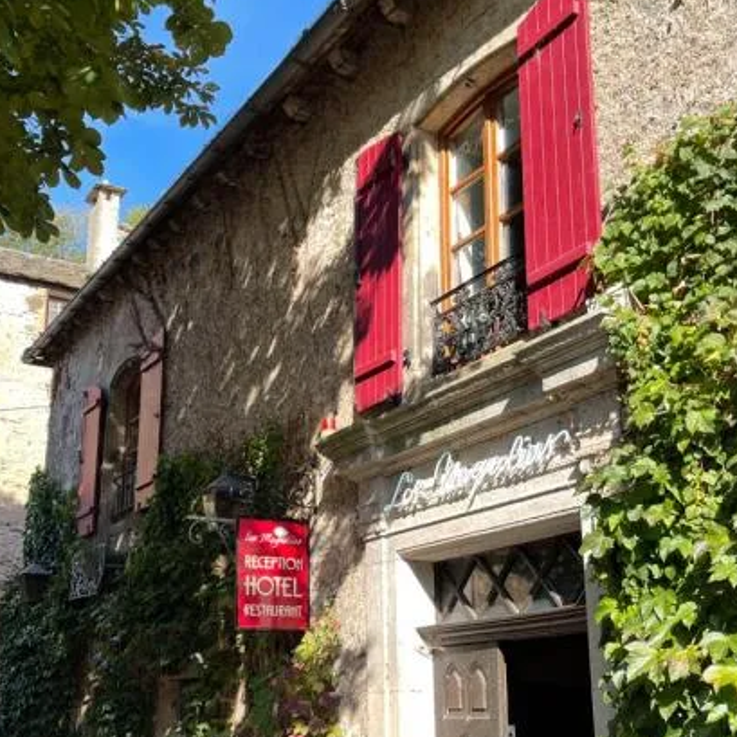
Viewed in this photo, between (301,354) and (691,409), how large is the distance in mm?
3420

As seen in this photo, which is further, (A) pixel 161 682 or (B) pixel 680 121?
(A) pixel 161 682

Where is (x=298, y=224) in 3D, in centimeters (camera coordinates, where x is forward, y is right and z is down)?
(712, -50, -101)

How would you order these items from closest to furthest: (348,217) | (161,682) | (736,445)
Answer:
(736,445)
(348,217)
(161,682)

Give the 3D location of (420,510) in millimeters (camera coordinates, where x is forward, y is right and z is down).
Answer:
(5290, 273, 748)

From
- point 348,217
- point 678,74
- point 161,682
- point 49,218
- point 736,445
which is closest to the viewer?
point 736,445

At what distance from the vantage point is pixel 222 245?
8.19 meters

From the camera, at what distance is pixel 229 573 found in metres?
6.83

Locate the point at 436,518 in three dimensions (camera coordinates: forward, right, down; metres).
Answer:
(5.16, 0.35, 0.77)

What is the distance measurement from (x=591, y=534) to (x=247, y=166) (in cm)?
486

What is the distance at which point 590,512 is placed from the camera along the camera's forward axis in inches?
163

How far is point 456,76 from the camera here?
18.4 ft

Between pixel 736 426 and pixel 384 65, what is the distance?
3588mm

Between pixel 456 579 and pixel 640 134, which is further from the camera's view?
pixel 456 579

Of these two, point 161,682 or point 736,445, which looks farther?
point 161,682

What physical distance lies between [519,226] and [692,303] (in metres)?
1.51

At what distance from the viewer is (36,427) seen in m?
17.4

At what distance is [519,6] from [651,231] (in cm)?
178

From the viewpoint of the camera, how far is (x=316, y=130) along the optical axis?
7.09m

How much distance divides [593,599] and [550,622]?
0.54m

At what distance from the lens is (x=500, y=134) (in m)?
5.54

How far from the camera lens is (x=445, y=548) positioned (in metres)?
5.23

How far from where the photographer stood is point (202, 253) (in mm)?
8498
